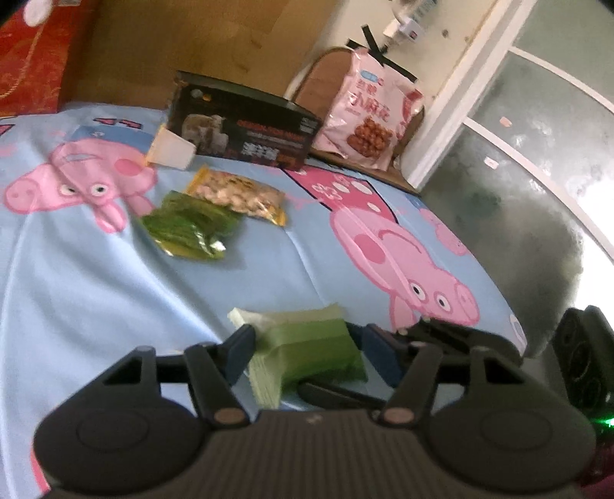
Looking through the camera, the point at (384, 172) is about 653 mm away.
The extra depth of the point at (459, 279) over the point at (426, 326) is 203 mm.
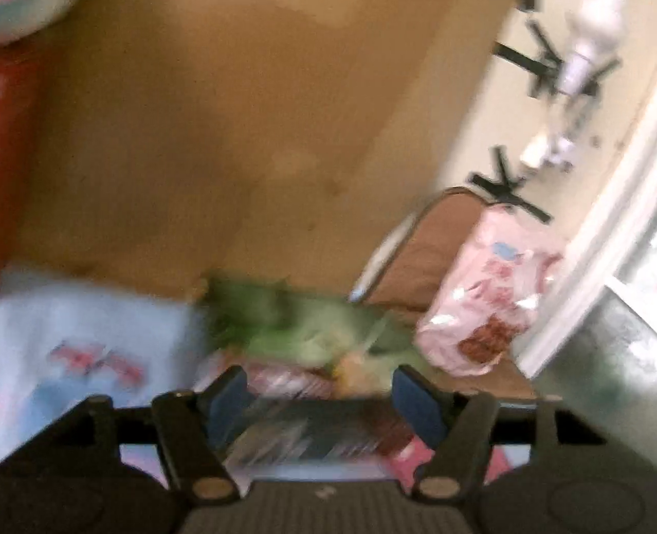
Looking through the camera, the point at (144, 317) is about 325 mm away.
